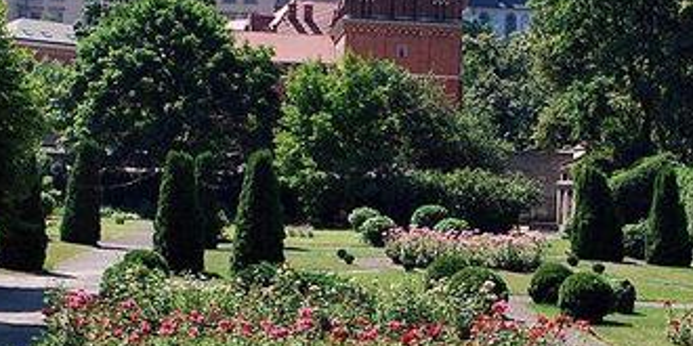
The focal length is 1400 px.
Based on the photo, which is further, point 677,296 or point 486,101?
point 486,101

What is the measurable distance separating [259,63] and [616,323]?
36751mm

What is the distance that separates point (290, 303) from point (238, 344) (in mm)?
3417

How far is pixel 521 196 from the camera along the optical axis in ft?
182

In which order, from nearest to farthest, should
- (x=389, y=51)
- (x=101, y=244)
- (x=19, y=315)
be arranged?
(x=19, y=315), (x=101, y=244), (x=389, y=51)

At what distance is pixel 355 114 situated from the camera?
55.1 metres

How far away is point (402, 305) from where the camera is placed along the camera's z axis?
22171 mm

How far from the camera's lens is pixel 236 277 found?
2430 centimetres

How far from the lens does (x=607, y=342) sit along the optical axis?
79.5ft

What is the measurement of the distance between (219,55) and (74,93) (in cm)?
681

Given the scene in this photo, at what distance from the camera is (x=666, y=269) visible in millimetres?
40977

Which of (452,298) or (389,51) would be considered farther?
(389,51)

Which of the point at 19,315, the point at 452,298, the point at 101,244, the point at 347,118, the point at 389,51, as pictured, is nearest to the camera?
the point at 452,298

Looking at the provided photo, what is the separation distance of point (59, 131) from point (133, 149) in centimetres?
638

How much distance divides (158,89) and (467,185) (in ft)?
45.2

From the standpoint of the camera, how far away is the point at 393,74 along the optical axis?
192 feet

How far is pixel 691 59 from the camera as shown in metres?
53.3

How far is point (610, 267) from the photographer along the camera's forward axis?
4040 cm

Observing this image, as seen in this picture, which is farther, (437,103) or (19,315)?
(437,103)

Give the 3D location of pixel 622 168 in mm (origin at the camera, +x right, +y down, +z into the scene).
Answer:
(10956, -173, 55199)

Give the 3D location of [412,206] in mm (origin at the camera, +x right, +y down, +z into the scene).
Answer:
(2577, 1308, 54459)

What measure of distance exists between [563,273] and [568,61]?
1142 inches

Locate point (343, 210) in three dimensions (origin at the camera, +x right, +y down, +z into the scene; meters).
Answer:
(-0.12, 1.49, 55.07)
